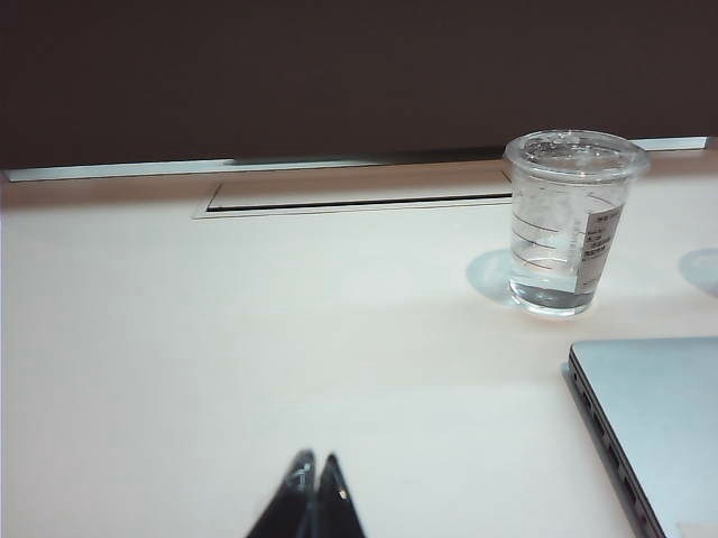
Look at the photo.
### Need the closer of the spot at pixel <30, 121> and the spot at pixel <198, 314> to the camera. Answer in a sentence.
Of the spot at pixel <30, 121> and the spot at pixel <198, 314>, the camera is closer to the spot at pixel <198, 314>.

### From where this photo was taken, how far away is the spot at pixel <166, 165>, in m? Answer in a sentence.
The distance from the camera to the spot at pixel <166, 165> is 0.702 m.

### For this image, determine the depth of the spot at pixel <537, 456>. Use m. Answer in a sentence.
From where the picture was taken, the spot at pixel <537, 456> is about 0.289 m away.

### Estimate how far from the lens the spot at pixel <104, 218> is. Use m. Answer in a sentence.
Judging by eye, the spot at pixel <104, 218> is 0.598 m from the camera.

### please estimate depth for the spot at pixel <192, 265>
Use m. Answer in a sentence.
From the viewpoint of this photo, the spot at pixel <192, 265> is 0.495 m away.

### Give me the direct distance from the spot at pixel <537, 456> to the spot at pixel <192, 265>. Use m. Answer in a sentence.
A string stretched from the spot at pixel <537, 456> to the spot at pixel <192, 265> would measure 0.355 m.

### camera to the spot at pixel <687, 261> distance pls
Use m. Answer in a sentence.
In this image, the depth of the spot at pixel <687, 261> is roughly 0.466 m.

